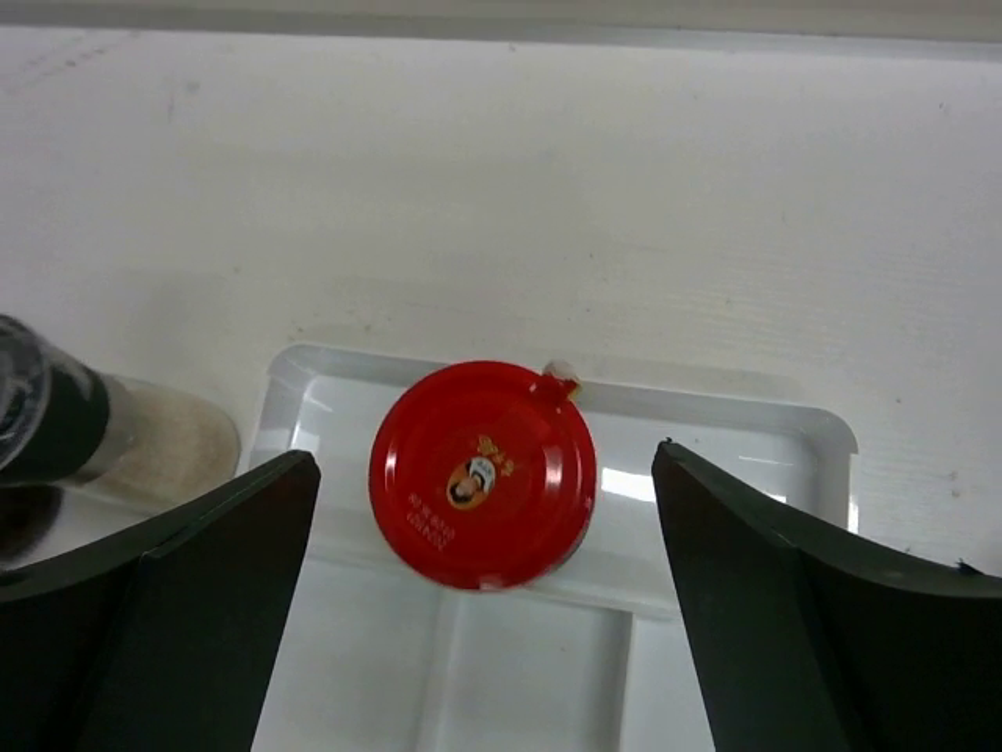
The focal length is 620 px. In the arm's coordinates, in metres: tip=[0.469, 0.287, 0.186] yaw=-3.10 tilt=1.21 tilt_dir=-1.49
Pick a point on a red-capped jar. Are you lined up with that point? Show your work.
Red-capped jar: pixel (481, 466)
Spot straight below the gripper: (497, 478)
Gap right in the image ≈ -0.004 m
Gap up in the image ≈ 0.003 m
Image right, in the arm's axes = (cos(yaw), sin(yaw)) = (cos(-3.10), sin(-3.10)) = (-0.999, -0.042)
Image up, in the arm's axes = (-sin(yaw), cos(yaw)) = (0.042, -0.999)
Move = gap right × image right + gap up × image up = -0.004 × (-0.999, -0.042) + 0.003 × (0.042, -0.999) = (0.004, -0.003) m
New position = tip + move = (0.469, 0.287) + (0.004, -0.003) = (0.473, 0.284) m
Distance to move = √(0.004² + (-0.003)²) = 0.005 m
Lined up (within 0.02 m)? 0.005 < 0.02, so yes
